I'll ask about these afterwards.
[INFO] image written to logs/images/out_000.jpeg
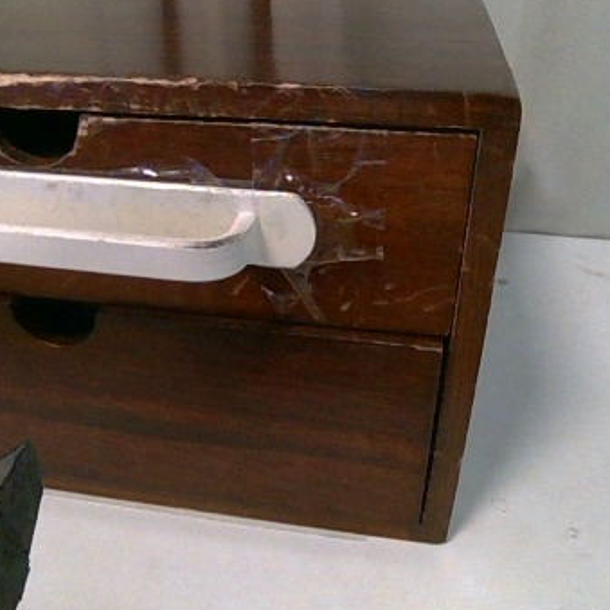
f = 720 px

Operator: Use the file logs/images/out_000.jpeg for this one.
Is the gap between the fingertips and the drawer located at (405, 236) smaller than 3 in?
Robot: no
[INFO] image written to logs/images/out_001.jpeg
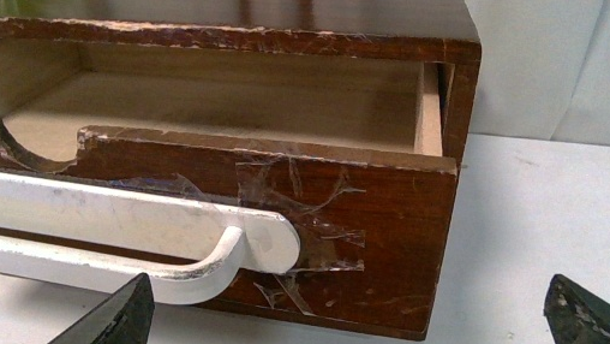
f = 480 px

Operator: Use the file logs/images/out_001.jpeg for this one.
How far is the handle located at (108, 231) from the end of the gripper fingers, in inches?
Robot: 5.1
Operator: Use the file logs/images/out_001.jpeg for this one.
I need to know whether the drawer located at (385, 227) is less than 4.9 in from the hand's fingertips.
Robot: yes
